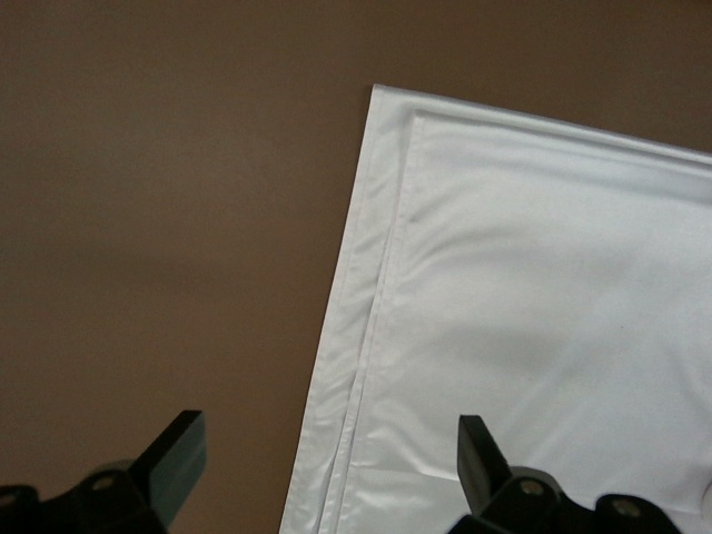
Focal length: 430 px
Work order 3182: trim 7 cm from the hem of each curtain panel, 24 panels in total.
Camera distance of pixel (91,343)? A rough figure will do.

That's 431 millimetres.

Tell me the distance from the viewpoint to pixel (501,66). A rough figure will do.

Roughly 386 millimetres from the viewpoint.

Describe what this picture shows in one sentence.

A folded, shiny white cloth lies on a plain brown surface, with two black gripper fingers reaching in from the bottom of the view.

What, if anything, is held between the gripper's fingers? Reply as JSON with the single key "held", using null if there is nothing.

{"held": null}

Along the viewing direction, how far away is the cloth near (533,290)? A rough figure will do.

Maybe 415 millimetres.

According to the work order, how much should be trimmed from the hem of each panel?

Each panel should have 7 cm trimmed from its hem.

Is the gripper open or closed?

It is open.

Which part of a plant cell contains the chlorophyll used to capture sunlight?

Chlorophyll is found in the chloroplasts.

